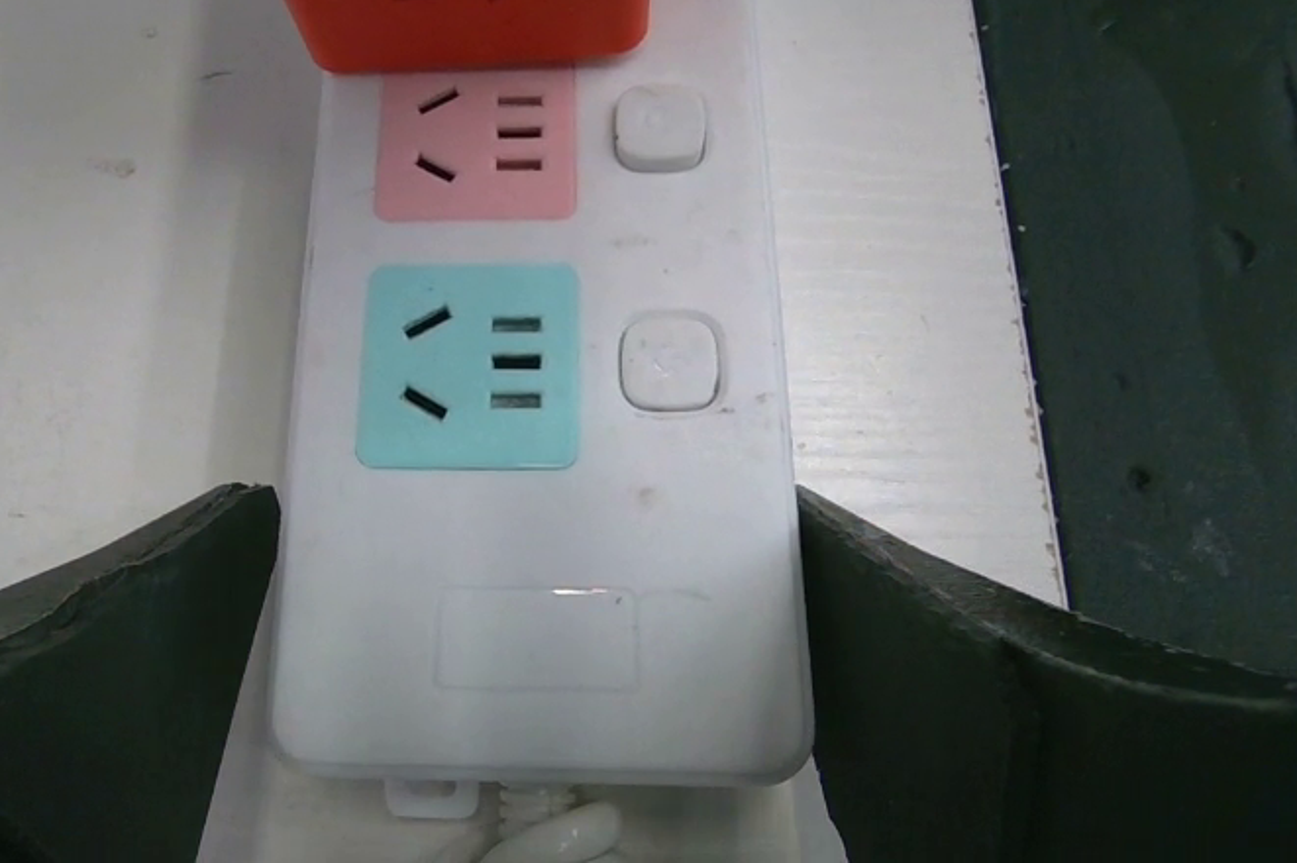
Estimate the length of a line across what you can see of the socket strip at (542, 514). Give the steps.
Real span ≈ 11.3 cm
Edges: (542, 67), (542, 779)
Span in the image = 779 − 67 = 712 px
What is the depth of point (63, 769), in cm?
8.5
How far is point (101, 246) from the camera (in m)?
0.178
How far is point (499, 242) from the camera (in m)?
0.137
